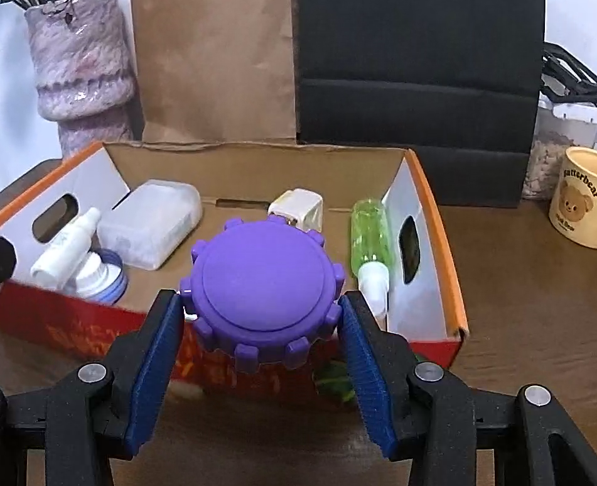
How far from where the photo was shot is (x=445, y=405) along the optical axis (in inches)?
2.72

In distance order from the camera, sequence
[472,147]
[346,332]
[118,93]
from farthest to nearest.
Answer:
1. [118,93]
2. [472,147]
3. [346,332]

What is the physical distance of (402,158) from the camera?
0.342 metres

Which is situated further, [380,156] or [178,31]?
[178,31]

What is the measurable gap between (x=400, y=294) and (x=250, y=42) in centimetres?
29.6

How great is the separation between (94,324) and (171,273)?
0.114 metres

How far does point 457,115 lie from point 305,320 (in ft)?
1.038

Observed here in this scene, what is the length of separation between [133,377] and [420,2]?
36.1 cm

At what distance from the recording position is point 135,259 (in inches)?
11.75

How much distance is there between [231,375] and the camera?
7.70 inches

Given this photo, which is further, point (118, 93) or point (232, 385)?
point (118, 93)

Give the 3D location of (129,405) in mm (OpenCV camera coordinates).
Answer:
(-33, 34, 67)

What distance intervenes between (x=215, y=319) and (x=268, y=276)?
21mm

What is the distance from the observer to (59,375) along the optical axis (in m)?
0.210

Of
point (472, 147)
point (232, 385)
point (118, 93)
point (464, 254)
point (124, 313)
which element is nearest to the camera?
point (124, 313)

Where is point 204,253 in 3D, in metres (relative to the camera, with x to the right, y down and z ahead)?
(-0.030, 0.003, 0.121)

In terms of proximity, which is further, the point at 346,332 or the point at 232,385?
the point at 232,385

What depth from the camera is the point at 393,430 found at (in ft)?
0.228

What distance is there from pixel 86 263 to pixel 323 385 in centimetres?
20.8

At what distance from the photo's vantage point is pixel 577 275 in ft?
0.948

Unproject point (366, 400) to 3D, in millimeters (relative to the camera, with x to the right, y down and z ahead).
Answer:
(17, 39, 89)

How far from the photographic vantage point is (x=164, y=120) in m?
0.436

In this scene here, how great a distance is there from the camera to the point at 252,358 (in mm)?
107
